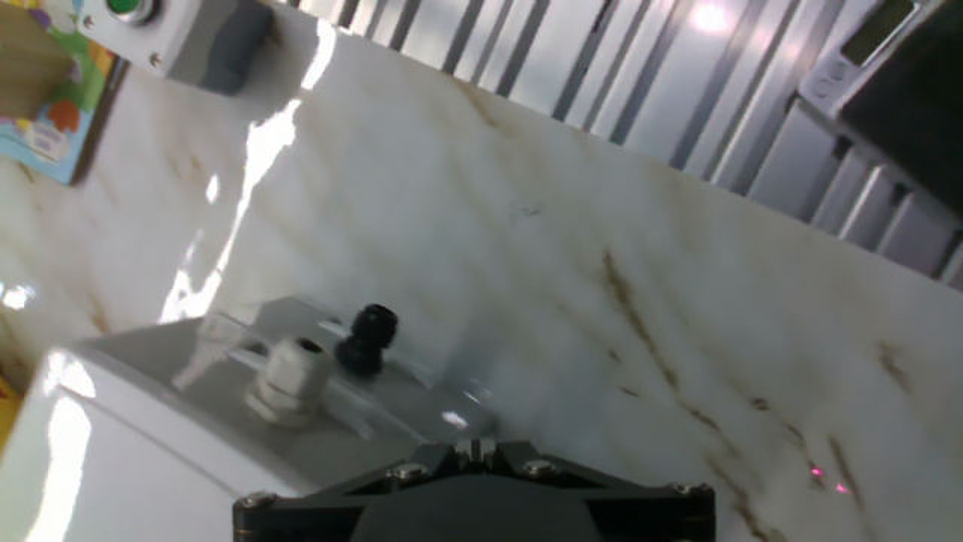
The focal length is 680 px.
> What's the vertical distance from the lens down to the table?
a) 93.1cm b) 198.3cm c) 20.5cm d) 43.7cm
d) 43.7cm
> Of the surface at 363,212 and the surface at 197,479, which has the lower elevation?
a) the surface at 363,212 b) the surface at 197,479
a) the surface at 363,212
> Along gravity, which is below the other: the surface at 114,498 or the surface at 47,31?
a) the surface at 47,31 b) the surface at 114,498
a) the surface at 47,31
